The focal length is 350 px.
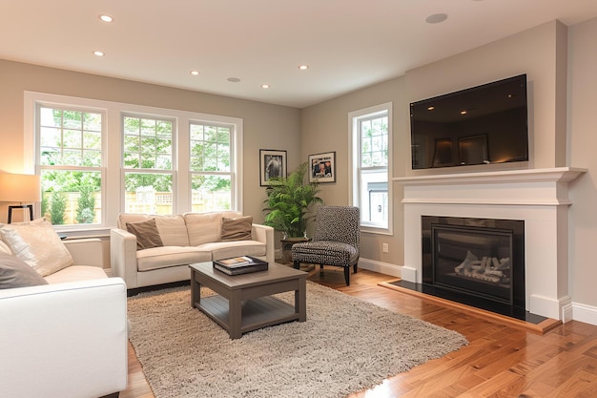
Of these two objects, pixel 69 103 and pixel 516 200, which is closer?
pixel 516 200

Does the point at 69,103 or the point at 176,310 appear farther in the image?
the point at 69,103

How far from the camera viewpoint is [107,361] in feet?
5.36

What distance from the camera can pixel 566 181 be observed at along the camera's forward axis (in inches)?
116

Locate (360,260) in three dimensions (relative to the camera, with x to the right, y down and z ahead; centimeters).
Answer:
(89, 88, 505)

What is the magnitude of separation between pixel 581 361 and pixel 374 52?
10.1ft

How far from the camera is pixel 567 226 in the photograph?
303 cm

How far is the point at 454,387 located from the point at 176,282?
306 centimetres

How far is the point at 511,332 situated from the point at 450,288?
1.01 meters

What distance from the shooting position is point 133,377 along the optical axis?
6.66ft

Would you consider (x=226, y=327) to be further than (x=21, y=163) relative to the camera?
No

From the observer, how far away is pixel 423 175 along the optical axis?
4.06 meters

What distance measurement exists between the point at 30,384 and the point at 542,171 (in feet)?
11.6

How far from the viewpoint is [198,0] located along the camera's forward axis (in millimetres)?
2629

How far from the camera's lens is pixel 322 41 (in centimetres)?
337

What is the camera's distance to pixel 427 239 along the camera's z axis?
392cm

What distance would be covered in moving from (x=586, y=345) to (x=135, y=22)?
4254 mm

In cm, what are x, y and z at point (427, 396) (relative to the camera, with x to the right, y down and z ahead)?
(67, 103, 182)

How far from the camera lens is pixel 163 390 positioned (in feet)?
6.09

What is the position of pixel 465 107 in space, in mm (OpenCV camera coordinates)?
(1657, -906, 3469)

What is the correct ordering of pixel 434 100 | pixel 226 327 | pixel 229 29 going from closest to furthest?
pixel 226 327 → pixel 229 29 → pixel 434 100

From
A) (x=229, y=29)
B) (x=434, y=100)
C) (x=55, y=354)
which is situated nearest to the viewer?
(x=55, y=354)

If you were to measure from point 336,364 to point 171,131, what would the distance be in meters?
4.00
